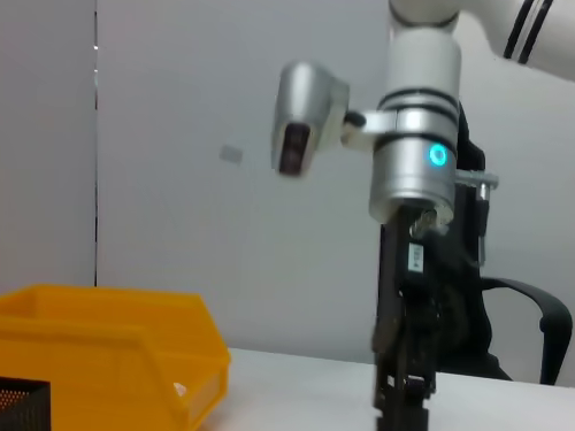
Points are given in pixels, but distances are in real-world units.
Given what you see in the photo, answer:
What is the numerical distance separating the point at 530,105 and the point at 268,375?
2.02 meters

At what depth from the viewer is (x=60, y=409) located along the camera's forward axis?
1.936ft

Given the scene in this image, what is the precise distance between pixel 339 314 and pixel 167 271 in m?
0.25

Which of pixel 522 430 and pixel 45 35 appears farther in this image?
pixel 45 35

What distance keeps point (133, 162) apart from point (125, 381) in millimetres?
454

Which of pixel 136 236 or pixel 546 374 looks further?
pixel 546 374

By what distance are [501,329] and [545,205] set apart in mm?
493

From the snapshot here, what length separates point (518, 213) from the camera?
2.60 meters

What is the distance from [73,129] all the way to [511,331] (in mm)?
2154

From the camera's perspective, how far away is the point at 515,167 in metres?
2.58

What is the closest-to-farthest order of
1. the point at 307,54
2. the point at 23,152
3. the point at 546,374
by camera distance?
1. the point at 23,152
2. the point at 307,54
3. the point at 546,374

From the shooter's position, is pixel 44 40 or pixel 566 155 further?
pixel 566 155

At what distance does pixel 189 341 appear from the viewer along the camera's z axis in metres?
0.69

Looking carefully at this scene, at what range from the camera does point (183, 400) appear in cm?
57.1

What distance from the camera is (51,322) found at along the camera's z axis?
22.74 inches

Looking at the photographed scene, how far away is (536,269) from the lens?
2.61 meters

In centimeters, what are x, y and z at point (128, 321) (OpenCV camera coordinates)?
(-16.0, 10.6, 69.8)

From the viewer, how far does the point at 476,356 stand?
190.9 cm

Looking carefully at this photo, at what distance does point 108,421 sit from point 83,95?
1.647 ft

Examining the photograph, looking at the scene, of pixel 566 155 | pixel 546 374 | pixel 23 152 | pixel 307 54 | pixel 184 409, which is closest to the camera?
pixel 184 409

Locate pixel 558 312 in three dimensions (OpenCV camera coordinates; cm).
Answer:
(59.5, 21.3, 156.9)

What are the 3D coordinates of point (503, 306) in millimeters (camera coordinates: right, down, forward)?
(808, 342, 2664)

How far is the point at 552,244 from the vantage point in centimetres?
258.8
